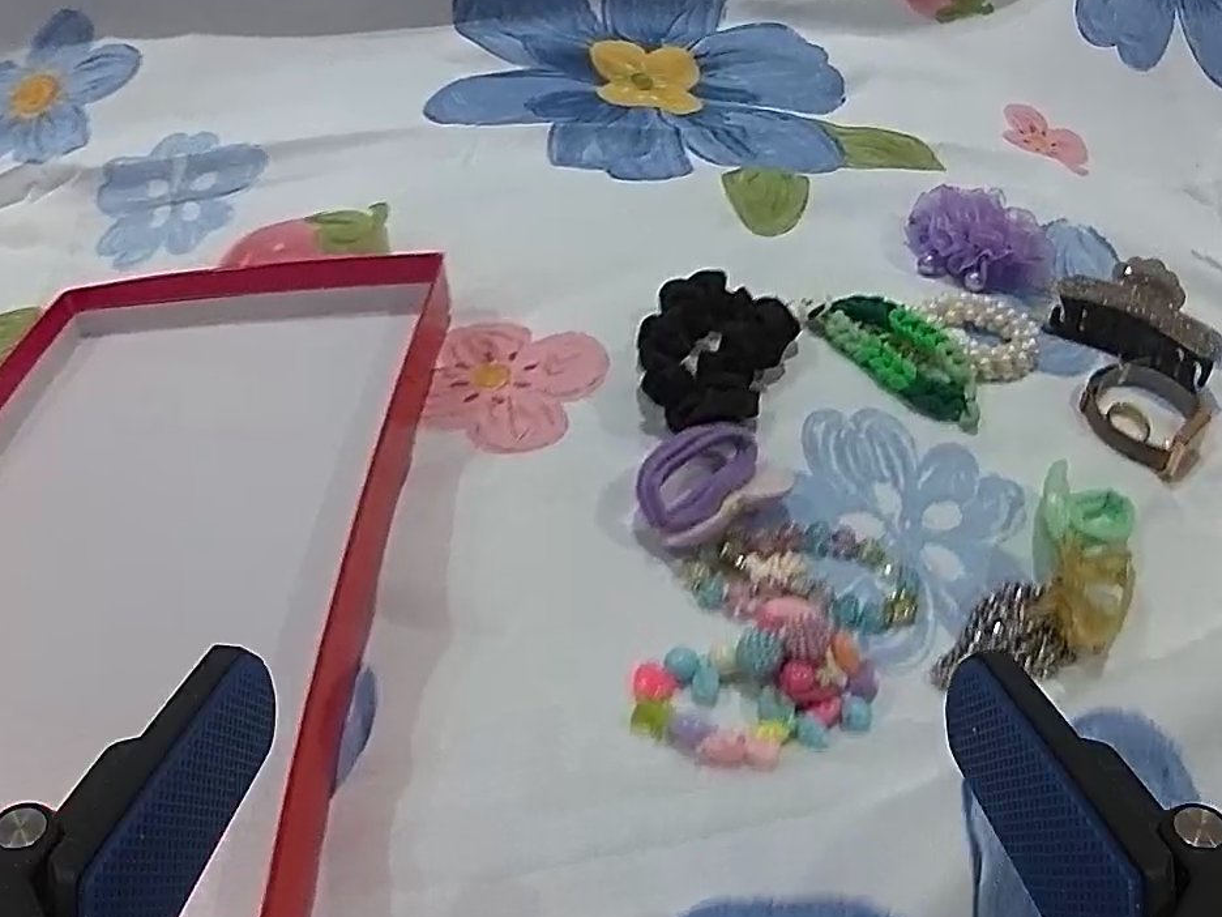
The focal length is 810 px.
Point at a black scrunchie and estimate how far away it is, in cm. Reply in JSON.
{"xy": [695, 383], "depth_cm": 28.9}
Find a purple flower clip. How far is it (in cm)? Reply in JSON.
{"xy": [977, 241], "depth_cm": 37.1}
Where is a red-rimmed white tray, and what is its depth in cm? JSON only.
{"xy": [179, 470], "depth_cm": 27.8}
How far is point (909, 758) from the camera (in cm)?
19.6
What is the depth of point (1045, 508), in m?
0.253
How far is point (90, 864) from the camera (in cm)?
5.9
